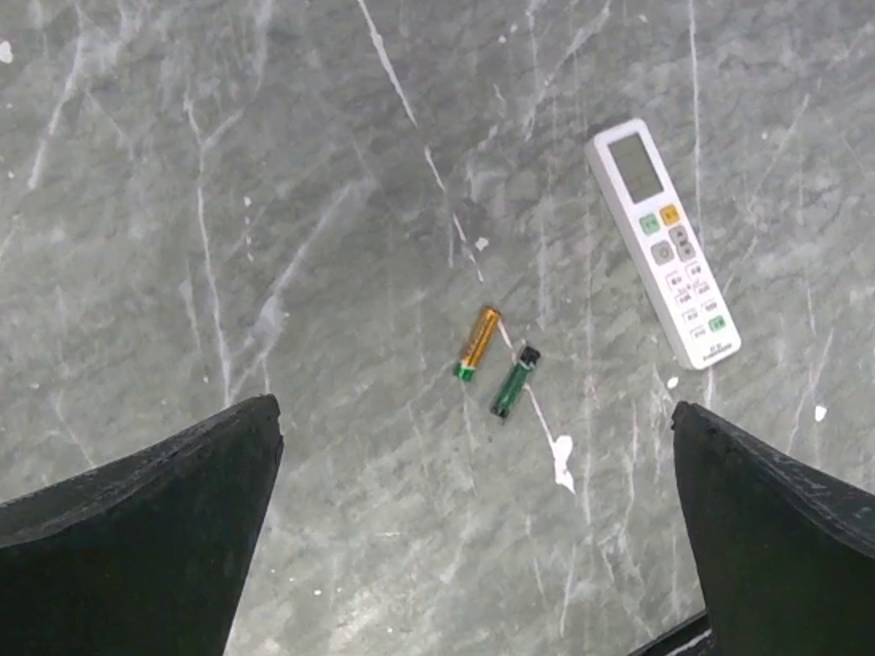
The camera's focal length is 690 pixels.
If the remote were picked up and set down at the orange-gold battery at (485, 325), it would have traveled across the image to the left.
Carrying the white fleck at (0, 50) to the orange-gold battery at (485, 325) means a horizontal move to the right in the frame.
The sideways direction that takes the gripper toward the green battery at (528, 357) is right.
Sliding the white fleck over to the green battery at (528, 357) would move it in the image in this vertical direction: down.
The vertical direction in the picture that takes the white fleck to the remote is down.
